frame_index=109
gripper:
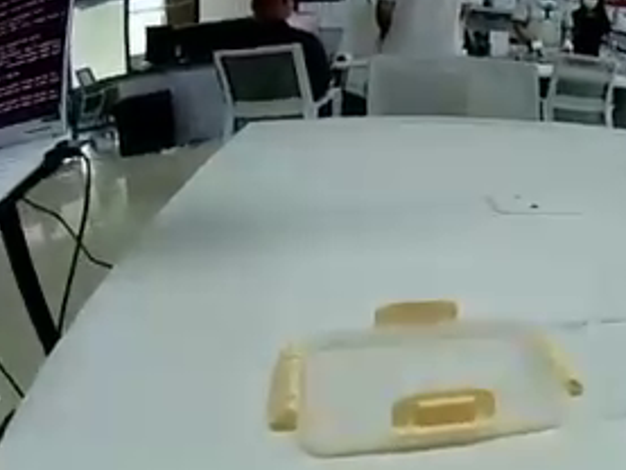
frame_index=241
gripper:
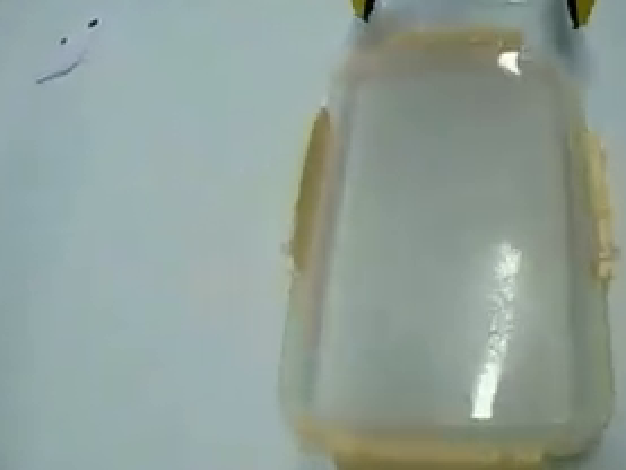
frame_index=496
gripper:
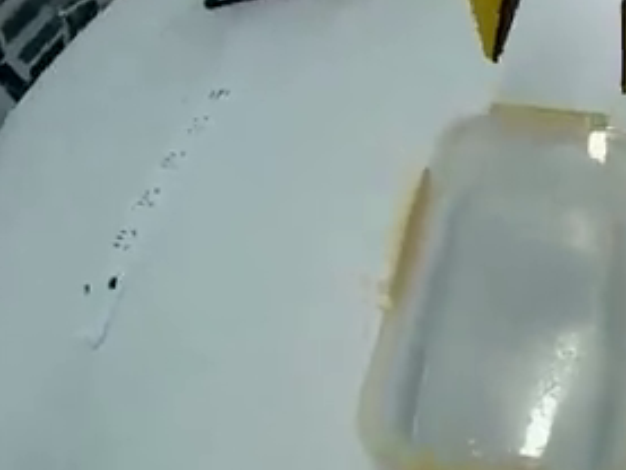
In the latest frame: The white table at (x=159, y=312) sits 33.1 cm from the camera.
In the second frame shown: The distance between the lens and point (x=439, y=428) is 14.2 cm.
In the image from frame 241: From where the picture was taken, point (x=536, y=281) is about 15.3 cm away.
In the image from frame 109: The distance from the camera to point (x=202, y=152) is 409.5 cm.
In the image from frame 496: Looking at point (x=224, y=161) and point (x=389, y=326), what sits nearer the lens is point (x=389, y=326).
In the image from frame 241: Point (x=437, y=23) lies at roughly 23.0 cm from the camera.
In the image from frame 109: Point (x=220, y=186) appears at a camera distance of 72.8 cm.
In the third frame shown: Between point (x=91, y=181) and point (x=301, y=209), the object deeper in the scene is point (x=91, y=181).
